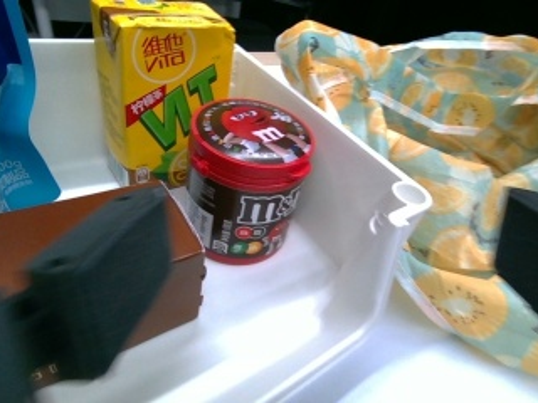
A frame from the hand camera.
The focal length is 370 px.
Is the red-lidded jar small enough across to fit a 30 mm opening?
no
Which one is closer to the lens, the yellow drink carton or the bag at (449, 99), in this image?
yellow drink carton
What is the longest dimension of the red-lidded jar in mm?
92
